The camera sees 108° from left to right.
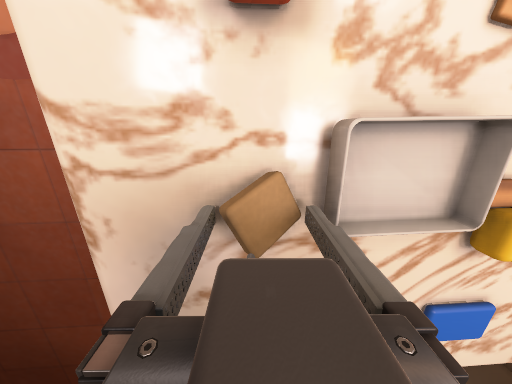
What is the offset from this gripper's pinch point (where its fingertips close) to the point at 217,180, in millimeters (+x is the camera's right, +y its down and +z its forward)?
(-40, -30, 4)

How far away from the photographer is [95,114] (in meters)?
0.149

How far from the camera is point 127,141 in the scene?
157 millimetres

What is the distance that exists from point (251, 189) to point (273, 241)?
0.047 meters

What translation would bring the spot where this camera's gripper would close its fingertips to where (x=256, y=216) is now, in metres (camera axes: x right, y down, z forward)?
(-0.004, -0.001, -0.026)

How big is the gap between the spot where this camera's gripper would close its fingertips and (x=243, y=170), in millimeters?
43

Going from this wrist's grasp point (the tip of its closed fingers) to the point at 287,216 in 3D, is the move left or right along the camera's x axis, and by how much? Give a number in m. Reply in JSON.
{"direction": "right", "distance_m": 0.023}

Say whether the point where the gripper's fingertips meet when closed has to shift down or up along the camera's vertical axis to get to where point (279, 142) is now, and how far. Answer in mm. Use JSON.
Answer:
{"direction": "up", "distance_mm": 64}

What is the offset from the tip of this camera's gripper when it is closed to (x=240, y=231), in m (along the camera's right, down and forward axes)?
(-0.015, 0.009, -0.032)

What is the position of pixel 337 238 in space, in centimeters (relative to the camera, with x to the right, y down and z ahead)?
(5.0, 2.9, 11.4)

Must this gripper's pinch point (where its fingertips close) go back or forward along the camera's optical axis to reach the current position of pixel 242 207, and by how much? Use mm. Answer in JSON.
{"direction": "back", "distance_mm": 33}

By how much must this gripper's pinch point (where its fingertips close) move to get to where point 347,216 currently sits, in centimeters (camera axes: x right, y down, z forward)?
(8.9, 0.5, 2.1)

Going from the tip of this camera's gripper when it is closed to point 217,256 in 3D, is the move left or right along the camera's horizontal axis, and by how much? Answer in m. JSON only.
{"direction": "left", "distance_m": 0.045}

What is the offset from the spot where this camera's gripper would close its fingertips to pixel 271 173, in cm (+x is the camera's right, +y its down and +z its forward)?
(0.9, -3.5, -1.2)

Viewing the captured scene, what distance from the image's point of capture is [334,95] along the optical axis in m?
0.155

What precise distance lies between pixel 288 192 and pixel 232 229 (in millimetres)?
56

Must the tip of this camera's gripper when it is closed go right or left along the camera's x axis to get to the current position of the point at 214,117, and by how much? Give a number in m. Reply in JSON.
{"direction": "left", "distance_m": 0.039}

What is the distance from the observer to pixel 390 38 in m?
0.145

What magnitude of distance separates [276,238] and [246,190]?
0.153 feet

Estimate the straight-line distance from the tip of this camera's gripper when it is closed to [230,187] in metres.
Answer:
0.038
